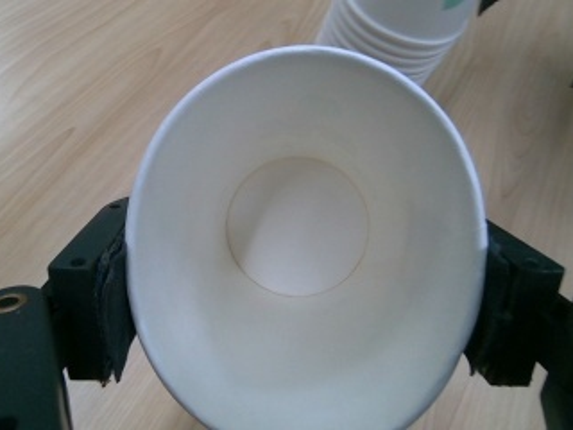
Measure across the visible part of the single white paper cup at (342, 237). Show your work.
Real size ≈ 7.3 cm
Opposite edges: (126, 237), (486, 237)
Size in pixels = 486 - 126 = 360 px
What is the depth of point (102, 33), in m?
0.30
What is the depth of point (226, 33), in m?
0.33
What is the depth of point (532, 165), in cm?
31.3
